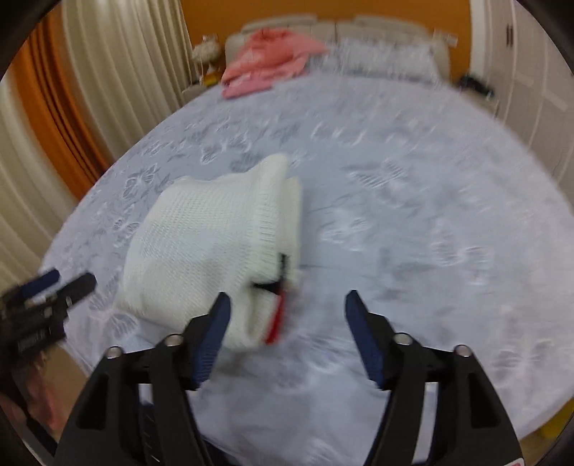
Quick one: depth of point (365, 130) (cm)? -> 50.7
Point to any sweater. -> (215, 251)
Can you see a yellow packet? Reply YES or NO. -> NO
